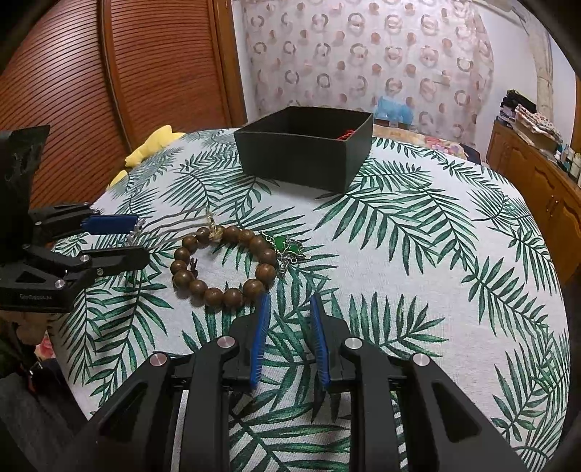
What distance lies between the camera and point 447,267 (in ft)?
0.46

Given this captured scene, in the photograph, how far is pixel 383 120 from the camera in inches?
62.36

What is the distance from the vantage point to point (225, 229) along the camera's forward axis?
0.582 feet

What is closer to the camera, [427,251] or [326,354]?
[326,354]

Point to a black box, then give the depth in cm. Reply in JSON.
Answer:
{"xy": [309, 160], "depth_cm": 20.3}

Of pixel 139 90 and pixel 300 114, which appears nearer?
pixel 300 114

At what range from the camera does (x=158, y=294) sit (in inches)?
5.96

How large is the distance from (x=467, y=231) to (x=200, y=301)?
23.7 centimetres

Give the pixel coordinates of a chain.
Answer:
(287, 249)

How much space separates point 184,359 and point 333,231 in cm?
14.4

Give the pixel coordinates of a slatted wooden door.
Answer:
[109,91]

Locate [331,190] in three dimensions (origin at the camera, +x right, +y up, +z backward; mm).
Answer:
(42, 54, -215)

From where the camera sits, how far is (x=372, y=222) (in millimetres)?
182

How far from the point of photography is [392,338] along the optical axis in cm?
11.4

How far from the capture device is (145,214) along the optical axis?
233 mm

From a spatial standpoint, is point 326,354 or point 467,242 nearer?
point 326,354

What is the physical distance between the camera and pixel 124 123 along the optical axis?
26.08 inches

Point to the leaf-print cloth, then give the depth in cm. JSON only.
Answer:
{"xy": [418, 254], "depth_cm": 15.3}

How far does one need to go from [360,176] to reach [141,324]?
25.7 centimetres

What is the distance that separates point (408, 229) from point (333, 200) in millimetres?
76

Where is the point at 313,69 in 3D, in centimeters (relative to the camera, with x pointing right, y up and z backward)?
(22.1, 161.8, -158.7)
